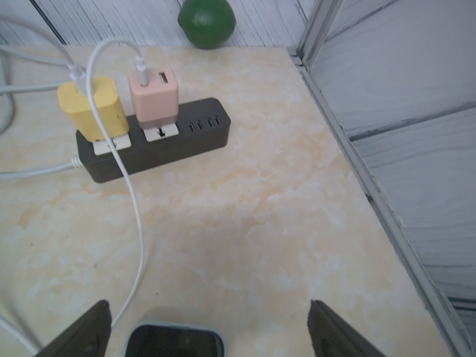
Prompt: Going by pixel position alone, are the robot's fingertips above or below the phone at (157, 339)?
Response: above

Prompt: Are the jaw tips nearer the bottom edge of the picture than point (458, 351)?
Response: no

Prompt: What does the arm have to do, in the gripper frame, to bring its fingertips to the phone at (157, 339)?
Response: 4 centimetres to the left, then 7 centimetres down, then 2 centimetres forward

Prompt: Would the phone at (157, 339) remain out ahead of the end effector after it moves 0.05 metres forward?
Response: no

